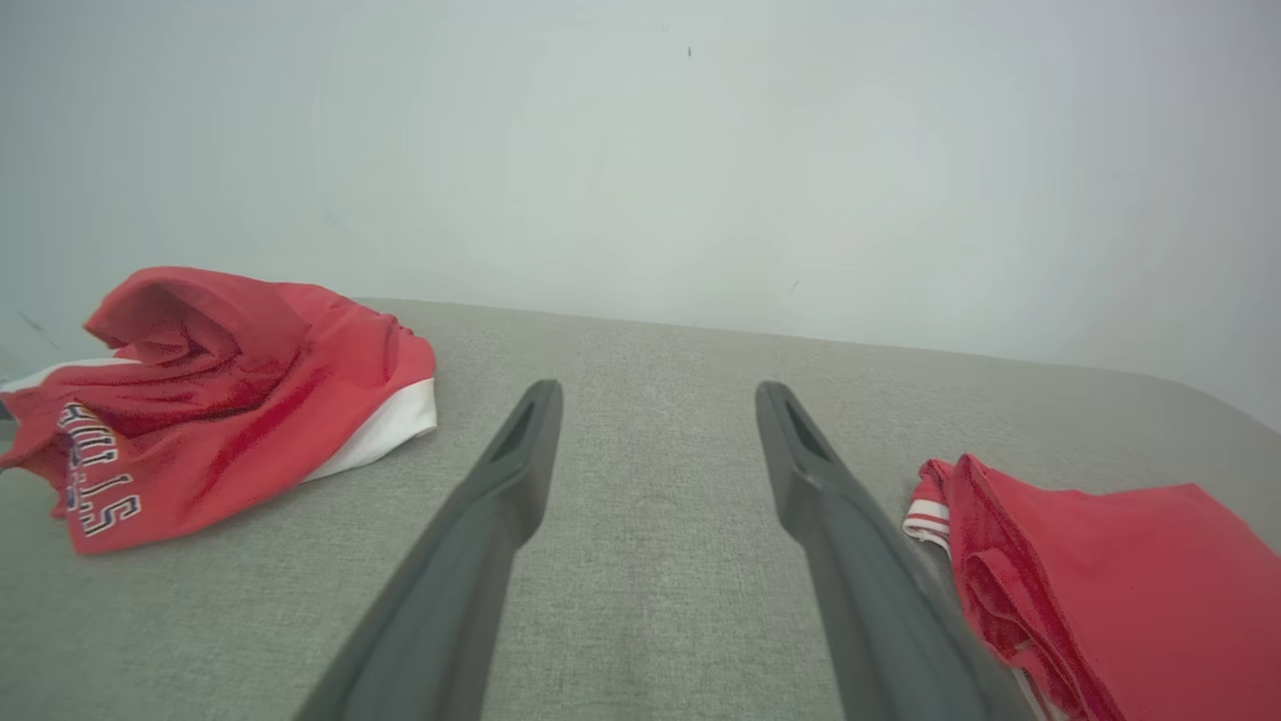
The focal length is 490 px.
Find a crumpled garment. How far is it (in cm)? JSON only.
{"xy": [215, 397], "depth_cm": 22.4}
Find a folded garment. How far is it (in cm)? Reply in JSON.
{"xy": [1102, 582], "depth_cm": 19.9}
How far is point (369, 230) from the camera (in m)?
0.592
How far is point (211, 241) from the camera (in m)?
0.591
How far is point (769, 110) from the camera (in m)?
0.543
